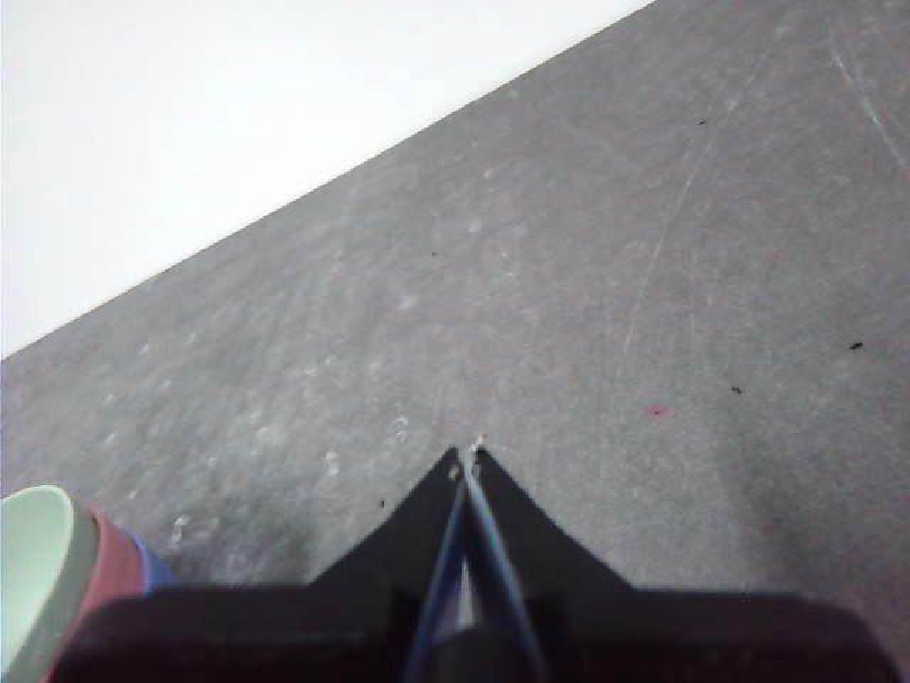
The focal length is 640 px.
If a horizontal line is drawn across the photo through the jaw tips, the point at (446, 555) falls below it.
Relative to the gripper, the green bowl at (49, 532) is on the left.
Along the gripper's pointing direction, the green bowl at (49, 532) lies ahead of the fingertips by 5.7 inches.
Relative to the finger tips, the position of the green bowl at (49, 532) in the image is lower.
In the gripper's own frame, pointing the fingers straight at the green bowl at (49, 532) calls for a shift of 8.1 inches left and 5.2 inches down.
